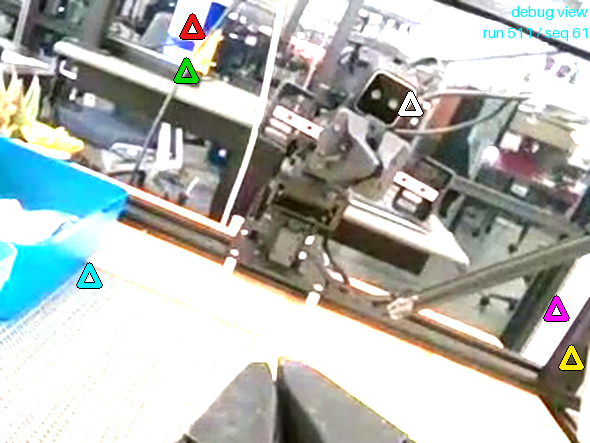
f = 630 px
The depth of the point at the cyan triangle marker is five hundred seventy-three millimetres.
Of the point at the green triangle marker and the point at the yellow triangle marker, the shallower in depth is the point at the yellow triangle marker.
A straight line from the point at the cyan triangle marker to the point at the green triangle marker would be six hundred twenty millimetres long.
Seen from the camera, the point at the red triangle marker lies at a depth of one thousand four hundred twenty-five millimetres.
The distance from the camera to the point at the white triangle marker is six hundred seven millimetres.
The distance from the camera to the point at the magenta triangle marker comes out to eight hundred sixty-one millimetres.
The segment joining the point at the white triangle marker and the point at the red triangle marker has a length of nine hundred forty-four millimetres.
